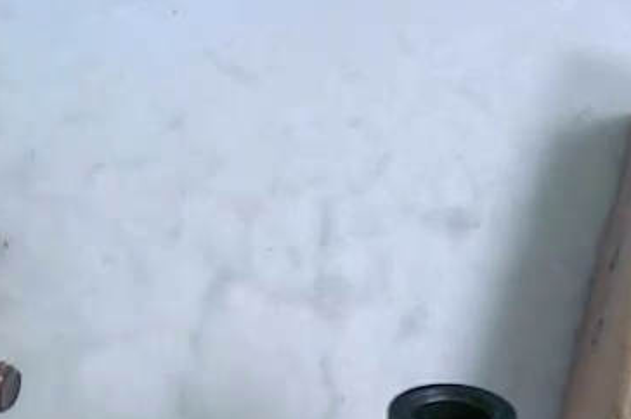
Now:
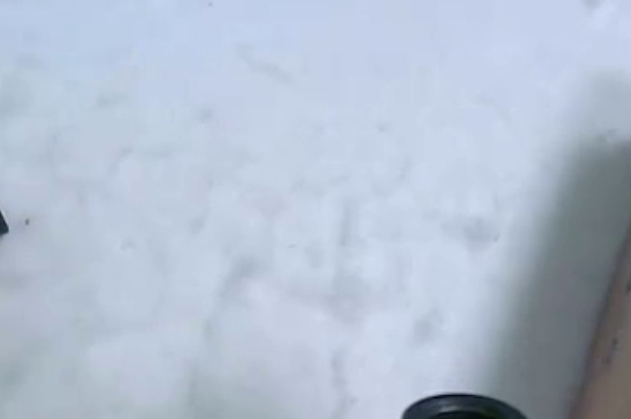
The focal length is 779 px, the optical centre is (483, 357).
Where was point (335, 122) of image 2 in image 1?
[307, 121]
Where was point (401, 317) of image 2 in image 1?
[385, 312]
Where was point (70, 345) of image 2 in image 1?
[55, 363]
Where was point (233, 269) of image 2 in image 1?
[213, 276]
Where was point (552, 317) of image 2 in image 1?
[537, 302]
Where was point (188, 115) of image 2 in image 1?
[158, 124]
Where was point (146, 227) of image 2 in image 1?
[124, 240]
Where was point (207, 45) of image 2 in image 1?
[173, 53]
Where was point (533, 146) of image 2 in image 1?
[508, 131]
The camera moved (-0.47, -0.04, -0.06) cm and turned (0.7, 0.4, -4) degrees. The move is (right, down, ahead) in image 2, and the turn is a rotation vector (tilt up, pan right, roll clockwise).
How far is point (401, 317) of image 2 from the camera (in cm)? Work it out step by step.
Same point in image 1: (385, 312)
Lens distortion: small
With the camera's turn undone = (385, 312) rotated by (-0.7, -0.4, 4) degrees = (383, 315)
Disparity in x = 383 - 401 = -18 px
Pixels from centre = 383 - 483 = -100 px
Depth = (focal length × move right - pixels from centre × move ahead) / disparity = (779 × (-0.47) - (-100) × (-0.06)) / (-18) = (-366.13 - 6) / (-18) = -372.13 / (-18) = 20.7 cm
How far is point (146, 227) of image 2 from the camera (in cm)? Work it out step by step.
Same point in image 1: (124, 240)
Lens distortion: small
With the camera's turn undone = (124, 240) rotated by (-0.7, -0.4, 4) degrees = (127, 224)
Disparity in x = 127 - 146 = -19 px
Pixels from centre = 127 - 483 = -356 px
Depth = (focal length × move right - pixels from centre × move ahead) / disparity = (779 × (-0.47) - (-356) × (-0.06)) / (-19) = (-366.13 - 21.36) / (-19) = -387.49 / (-19) = 20.4 cm
